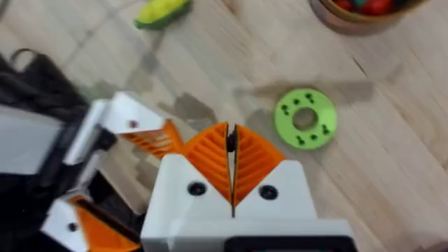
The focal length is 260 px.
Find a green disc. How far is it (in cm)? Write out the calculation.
Pixel: (309, 138)
Edges: (274, 119), (337, 119)
Size in the image = 337 - 274 = 63 px
Actual size ≈ 8.9 cm
Depth = focal length * actual size / size in the image = 260 * 8.9 / 63 = 36.7 cm
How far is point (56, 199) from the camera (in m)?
0.261
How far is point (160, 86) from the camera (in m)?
0.424
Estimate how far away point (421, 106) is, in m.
0.370
